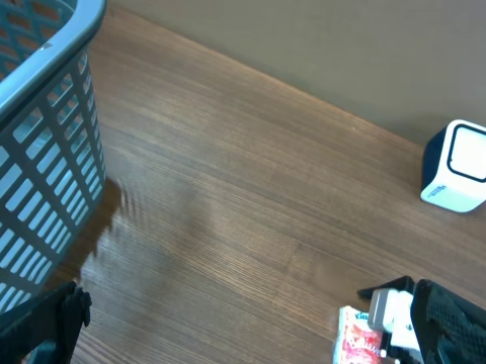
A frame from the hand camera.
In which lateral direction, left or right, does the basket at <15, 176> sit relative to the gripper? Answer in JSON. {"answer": "left"}
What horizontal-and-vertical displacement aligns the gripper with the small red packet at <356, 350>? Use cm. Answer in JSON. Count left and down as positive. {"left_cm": -12.8, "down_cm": 27.5}
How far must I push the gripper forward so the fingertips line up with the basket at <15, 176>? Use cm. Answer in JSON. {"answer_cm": 14.1}
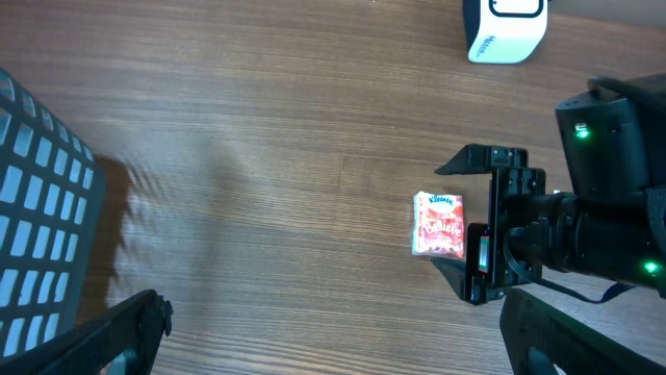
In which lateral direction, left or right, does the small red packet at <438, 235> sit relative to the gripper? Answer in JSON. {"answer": "right"}
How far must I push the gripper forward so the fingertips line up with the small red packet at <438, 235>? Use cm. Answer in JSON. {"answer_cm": 23.4}
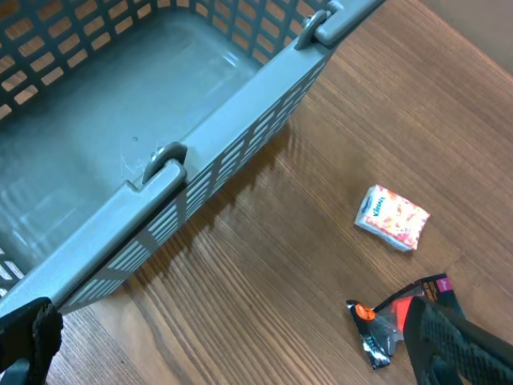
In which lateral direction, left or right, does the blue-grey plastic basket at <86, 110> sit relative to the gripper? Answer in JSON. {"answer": "left"}
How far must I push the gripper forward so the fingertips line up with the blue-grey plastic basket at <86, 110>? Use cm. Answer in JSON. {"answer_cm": 34.3}
